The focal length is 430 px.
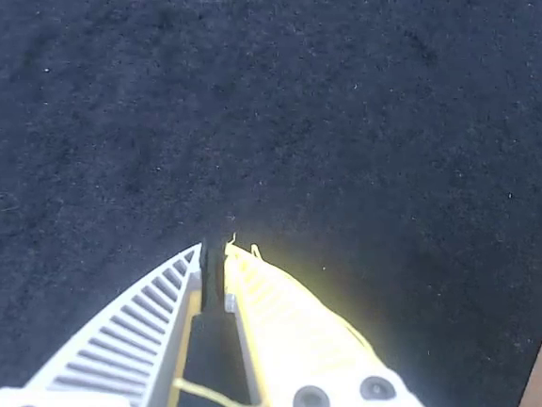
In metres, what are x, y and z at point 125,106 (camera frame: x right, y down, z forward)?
(-0.060, -0.040, 0.174)

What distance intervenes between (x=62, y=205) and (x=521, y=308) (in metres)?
0.189

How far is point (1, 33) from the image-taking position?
0.171 m

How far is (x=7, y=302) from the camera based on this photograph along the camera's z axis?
5.69 inches

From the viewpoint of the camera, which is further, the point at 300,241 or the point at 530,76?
the point at 530,76

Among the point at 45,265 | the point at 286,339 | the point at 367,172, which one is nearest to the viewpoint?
the point at 286,339

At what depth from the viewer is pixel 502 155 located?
0.206 metres

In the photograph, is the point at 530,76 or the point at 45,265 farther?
the point at 530,76

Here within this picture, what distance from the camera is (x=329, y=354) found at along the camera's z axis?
9.0 cm

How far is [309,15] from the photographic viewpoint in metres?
0.208

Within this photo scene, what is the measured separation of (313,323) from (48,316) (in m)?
0.099

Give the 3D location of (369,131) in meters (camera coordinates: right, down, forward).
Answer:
(0.044, -0.033, 0.195)

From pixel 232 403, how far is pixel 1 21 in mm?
176

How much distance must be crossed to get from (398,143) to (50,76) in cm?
15.1

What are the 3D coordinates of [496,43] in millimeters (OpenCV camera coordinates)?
(117, -83, 227)

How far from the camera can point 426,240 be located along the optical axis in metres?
0.184

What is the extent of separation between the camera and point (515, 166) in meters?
0.205

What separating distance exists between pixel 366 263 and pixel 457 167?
0.216ft

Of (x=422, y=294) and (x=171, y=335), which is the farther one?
(x=422, y=294)

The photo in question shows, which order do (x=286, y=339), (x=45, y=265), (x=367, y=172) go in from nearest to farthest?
(x=286, y=339)
(x=45, y=265)
(x=367, y=172)

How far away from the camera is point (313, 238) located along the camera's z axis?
174 mm

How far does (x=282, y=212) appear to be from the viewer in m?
0.175

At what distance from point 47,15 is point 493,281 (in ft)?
0.716
